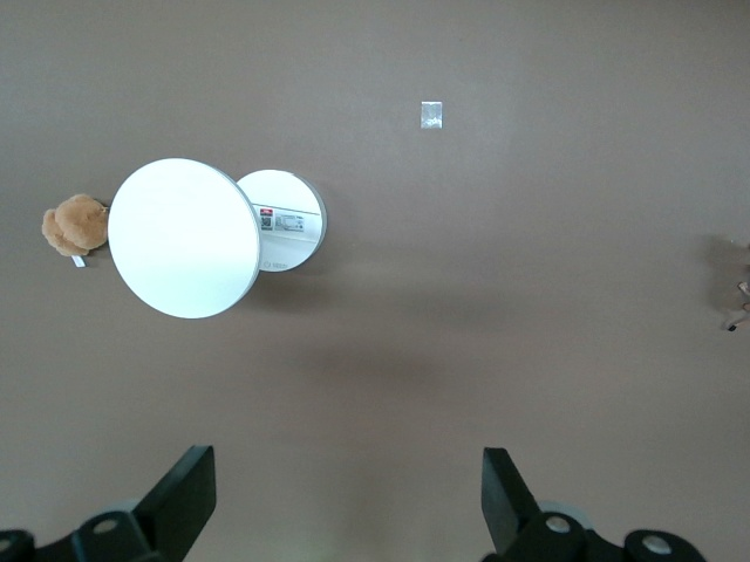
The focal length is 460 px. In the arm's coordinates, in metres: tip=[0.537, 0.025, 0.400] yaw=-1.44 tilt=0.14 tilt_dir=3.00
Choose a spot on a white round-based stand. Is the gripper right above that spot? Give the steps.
White round-based stand: pixel (191, 242)
Where the gripper would land: (383, 262)
Error right in the picture ≈ -0.132 m
Error up in the picture ≈ 0.057 m
Picture right, in the arm's axes = (cos(yaw), sin(yaw)) = (cos(-1.44), sin(-1.44)) = (0.130, -0.991)
Picture up, in the arm's axes = (-sin(yaw), cos(yaw)) = (0.991, 0.130)
Move = error right × picture right + error up × picture up = -0.132 × (0.130, -0.991) + 0.057 × (0.991, 0.130) = (0.039, 0.138) m
Goal = tip + move = (0.537, 0.025) + (0.039, 0.138) = (0.576, 0.163) m
Length of the move = √(0.039² + 0.138²) = 0.143 m
Lined up (within 0.02 m)? 0.143 ≥ 0.02, so no
